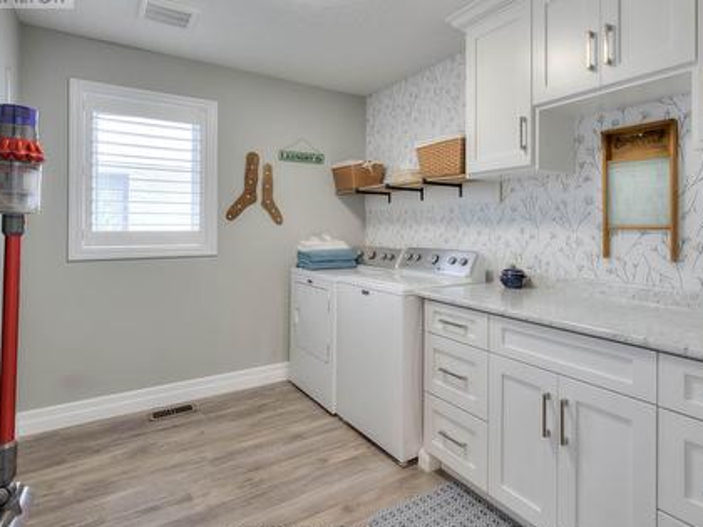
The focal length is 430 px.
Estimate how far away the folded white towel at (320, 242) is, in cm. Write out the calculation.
Opposite edges: (297, 247), (349, 245)
Actual size: about 39.9 cm
Size in the image = sqrt((349 - 297)^2 + (247 - 245)^2) = 52 px
Depth = focal length * actual size / size in the image = 430 * 39.9 / 52 = 329.9 cm
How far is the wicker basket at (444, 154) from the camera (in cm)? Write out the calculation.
Opposite edges: (416, 157), (465, 157)
Actual size: about 28.6 cm
Size in the image = 465 - 416 = 49 px
Depth = focal length * actual size / size in the image = 430 * 28.6 / 49 = 251.0 cm
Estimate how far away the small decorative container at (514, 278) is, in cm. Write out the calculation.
Opposite edges: (499, 278), (529, 278)
Actual size: about 15.7 cm
Size in the image = 529 - 499 = 30 px
Depth = focal length * actual size / size in the image = 430 * 15.7 / 30 = 225.0 cm
